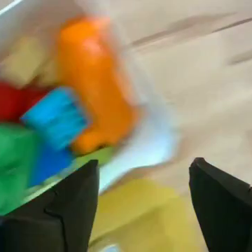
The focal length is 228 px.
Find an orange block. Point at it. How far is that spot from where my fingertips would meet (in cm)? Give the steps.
Where the fingertips would meet: pixel (143, 167), depth ~ 11.0 cm
Orange block: pixel (97, 80), depth ~ 15.1 cm
Forward = object depth - fingertip depth = 15.1 - 11.0 = 4.1 cm
Right of the fingertips ~ -2.7 cm
Down from the fingertips ~ -5.1 cm
Total distance = sqrt(forward**2 + right**2 + down**2) = sqrt(4.1**2 + (-2.7)**2 + (-5.1)**2) = 7.1 cm
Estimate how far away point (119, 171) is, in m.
0.199
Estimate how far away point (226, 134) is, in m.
0.288
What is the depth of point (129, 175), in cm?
25.4
